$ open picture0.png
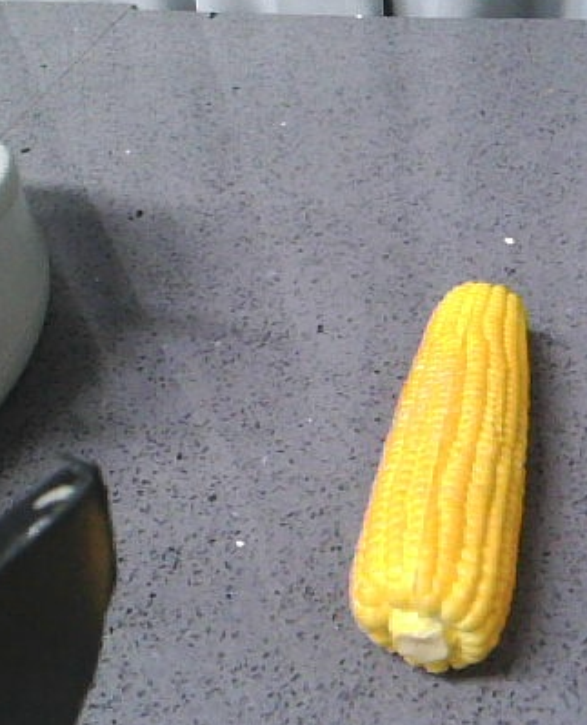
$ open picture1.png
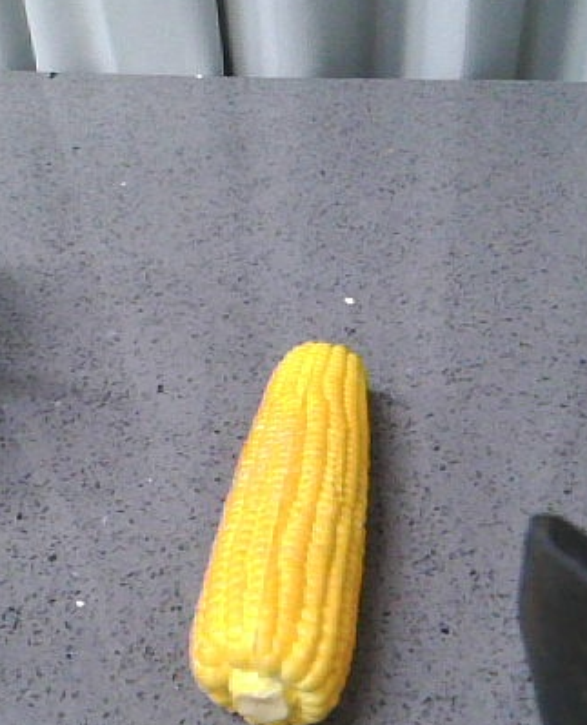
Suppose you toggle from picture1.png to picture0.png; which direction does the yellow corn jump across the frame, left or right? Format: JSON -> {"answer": "right"}
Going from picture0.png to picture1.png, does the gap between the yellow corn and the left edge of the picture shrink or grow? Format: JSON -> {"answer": "shrink"}
